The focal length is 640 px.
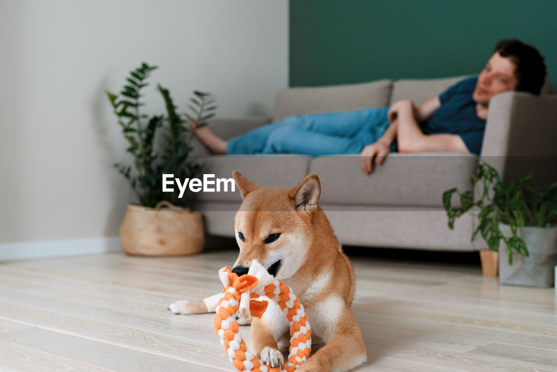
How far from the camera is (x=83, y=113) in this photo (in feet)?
10.8

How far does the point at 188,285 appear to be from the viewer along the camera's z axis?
2.31 metres

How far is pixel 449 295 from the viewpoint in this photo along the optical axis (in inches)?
84.8

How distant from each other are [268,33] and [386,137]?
70.9 inches

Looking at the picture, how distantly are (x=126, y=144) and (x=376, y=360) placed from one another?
96.8 inches

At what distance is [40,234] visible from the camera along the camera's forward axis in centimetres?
313

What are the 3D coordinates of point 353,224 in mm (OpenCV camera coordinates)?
(337, 174, 2909)

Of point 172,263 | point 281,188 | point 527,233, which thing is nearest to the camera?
point 281,188

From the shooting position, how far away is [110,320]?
1.69 meters

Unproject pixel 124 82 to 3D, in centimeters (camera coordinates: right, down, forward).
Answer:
(-83, -56, 345)

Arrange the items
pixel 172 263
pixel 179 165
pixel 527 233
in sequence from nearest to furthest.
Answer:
pixel 527 233 → pixel 172 263 → pixel 179 165

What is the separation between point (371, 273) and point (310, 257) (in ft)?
4.85

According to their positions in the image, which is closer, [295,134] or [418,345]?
[418,345]

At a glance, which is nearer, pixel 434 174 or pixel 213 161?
pixel 434 174

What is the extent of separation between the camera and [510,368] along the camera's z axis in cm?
127

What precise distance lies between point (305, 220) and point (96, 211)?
2369mm

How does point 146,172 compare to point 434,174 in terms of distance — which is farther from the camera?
point 146,172

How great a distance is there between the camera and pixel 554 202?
229cm

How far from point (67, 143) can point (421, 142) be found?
1.74 metres

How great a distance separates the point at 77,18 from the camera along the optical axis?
3271 millimetres

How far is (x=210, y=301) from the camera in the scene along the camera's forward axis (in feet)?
5.53

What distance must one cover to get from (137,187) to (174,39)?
0.91 meters

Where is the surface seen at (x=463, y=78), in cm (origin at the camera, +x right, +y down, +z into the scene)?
(92, -54, 327)
